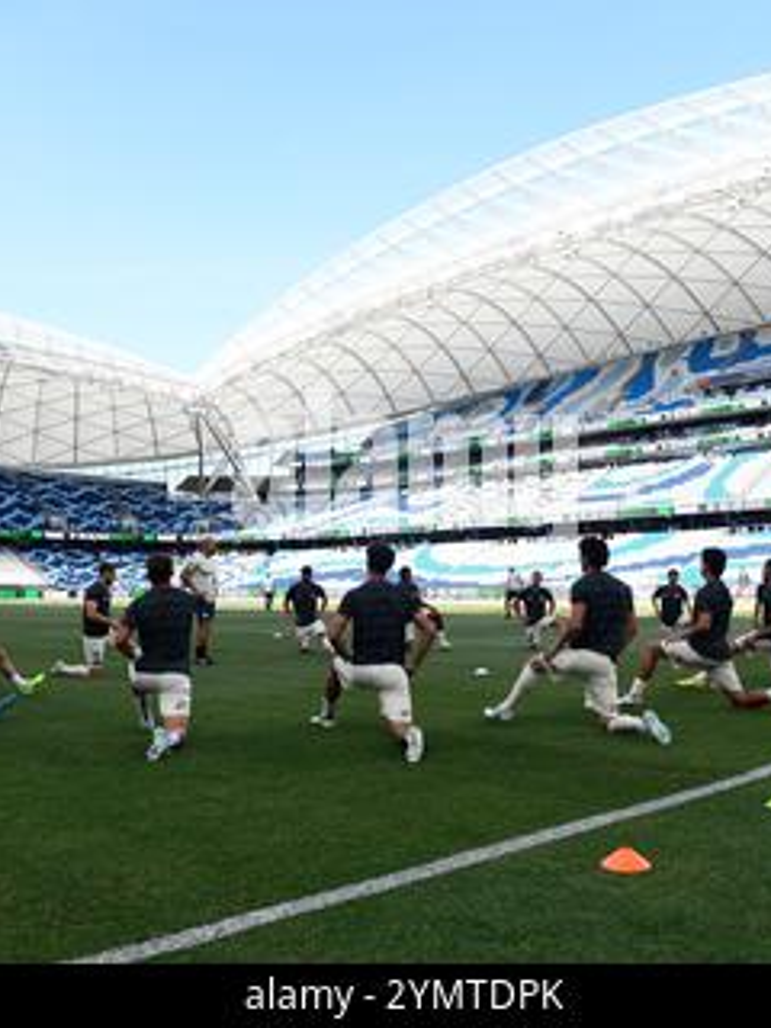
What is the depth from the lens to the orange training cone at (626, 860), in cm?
449.8
